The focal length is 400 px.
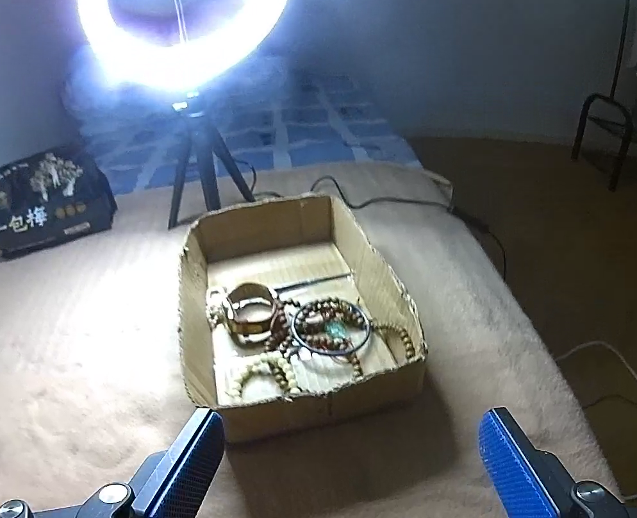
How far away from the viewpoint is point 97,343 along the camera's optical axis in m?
0.369

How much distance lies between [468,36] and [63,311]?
1735 mm

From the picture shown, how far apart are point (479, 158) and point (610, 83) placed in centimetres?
92.2

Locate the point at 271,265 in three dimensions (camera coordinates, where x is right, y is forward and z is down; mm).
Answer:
(-53, 442, 7)

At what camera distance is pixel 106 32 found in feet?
1.216

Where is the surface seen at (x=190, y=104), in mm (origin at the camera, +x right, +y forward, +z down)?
(-158, 443, -193)

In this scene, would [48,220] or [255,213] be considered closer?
[255,213]

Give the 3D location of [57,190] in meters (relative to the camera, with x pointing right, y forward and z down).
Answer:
(-0.410, 0.516, -0.119)

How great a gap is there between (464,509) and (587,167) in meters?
1.876

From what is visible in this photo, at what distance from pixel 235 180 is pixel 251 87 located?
2.338ft

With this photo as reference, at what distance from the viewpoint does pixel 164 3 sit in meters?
0.362

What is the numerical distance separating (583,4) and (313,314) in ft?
6.382

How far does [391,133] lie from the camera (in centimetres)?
87.2

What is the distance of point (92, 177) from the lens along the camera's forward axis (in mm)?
526

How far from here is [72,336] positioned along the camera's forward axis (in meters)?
0.379

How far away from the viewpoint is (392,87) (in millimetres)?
1591

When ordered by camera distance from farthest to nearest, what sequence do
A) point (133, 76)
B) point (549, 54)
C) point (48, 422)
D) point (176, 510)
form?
point (549, 54) → point (133, 76) → point (48, 422) → point (176, 510)

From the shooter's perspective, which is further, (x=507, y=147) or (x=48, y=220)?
(x=507, y=147)

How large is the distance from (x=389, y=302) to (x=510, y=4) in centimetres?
169.9

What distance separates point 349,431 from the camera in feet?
0.914

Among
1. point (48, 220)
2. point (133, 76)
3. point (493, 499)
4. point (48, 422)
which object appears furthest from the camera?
point (48, 220)

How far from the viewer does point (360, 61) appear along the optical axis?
1.514 metres
